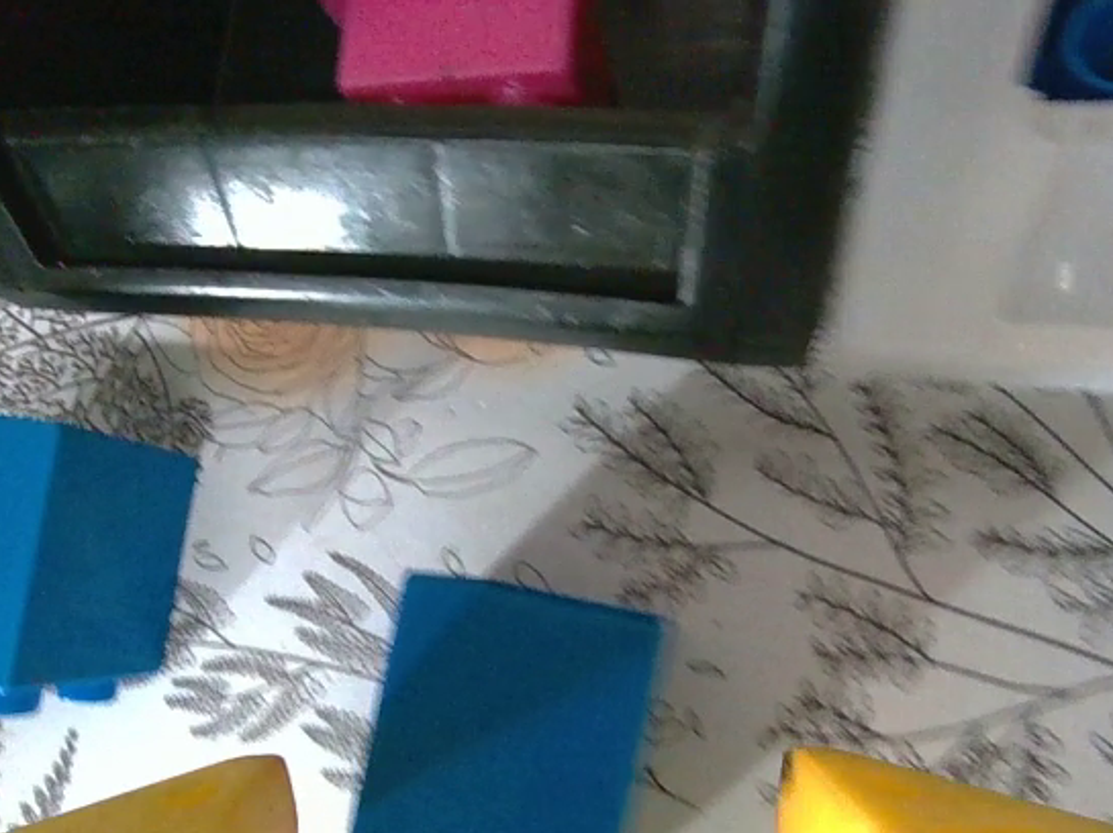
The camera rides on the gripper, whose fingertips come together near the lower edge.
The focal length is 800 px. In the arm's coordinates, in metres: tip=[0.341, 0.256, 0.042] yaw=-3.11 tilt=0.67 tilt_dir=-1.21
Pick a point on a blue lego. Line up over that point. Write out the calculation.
Blue lego: at (517, 689)
Where the gripper would land: (536, 793)
Error right in the picture ~ -0.001 m
Error up in the picture ~ 0.012 m
Picture right, in the arm's axes = (cos(yaw), sin(yaw)) = (cos(-3.11), sin(-3.11)) = (-1.000, -0.032)
Picture up, in the arm's axes = (-sin(yaw), cos(yaw)) = (0.032, -1.000)
Move = error right * picture right + error up * picture up = -0.001 * (-1.000, -0.032) + 0.012 * (0.032, -1.000) = (0.001, -0.012) m
Goal = tip + move = (0.341, 0.256) + (0.001, -0.012) = (0.342, 0.244) m
Length of the move = sqrt(0.001**2 + (-0.012)**2) = 0.012 m
Lined up before the move (within 0.02 m)? 0.012 < 0.02, so yes
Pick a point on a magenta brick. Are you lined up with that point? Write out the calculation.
Magenta brick: at (460, 52)
Where the gripper would land: (536, 793)
Error right in the picture ~ -0.006 m
Error up in the picture ~ 0.092 m
Picture right, in the arm's axes = (cos(yaw), sin(yaw)) = (cos(-3.11), sin(-3.11)) = (-1.000, -0.032)
Picture up, in the arm's axes = (-sin(yaw), cos(yaw)) = (0.032, -1.000)
Move = error right * picture right + error up * picture up = -0.006 * (-1.000, -0.032) + 0.092 * (0.032, -1.000) = (0.009, -0.092) m
Goal = tip + move = (0.341, 0.256) + (0.009, -0.092) = (0.350, 0.164) m
Length of the move = sqrt(0.009**2 + (-0.092)**2) = 0.092 m
Lined up (within 0.02 m)? 0.092 >= 0.02, so no
